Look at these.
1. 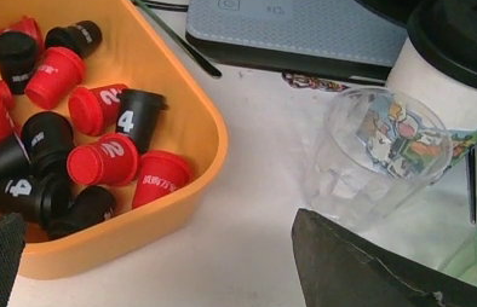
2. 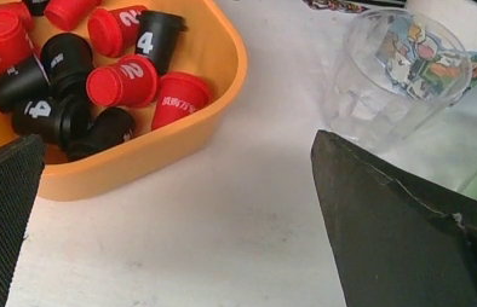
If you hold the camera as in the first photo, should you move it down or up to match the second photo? down
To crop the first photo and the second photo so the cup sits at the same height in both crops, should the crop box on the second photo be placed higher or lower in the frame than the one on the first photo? higher
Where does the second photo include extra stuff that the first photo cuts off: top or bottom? bottom
